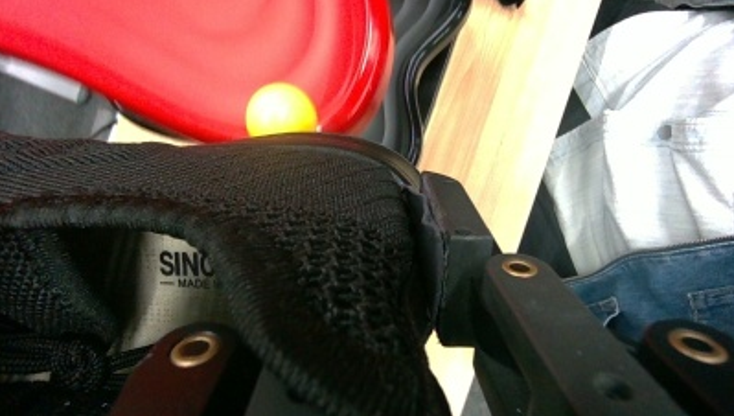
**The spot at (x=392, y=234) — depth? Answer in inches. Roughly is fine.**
3

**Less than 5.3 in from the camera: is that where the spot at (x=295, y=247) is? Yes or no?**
Yes.

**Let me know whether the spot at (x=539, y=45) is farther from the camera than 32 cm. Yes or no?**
Yes.

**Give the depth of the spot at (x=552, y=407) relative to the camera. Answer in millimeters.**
53

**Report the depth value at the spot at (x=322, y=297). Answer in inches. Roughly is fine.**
3

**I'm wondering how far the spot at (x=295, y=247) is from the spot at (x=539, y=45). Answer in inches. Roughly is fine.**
20

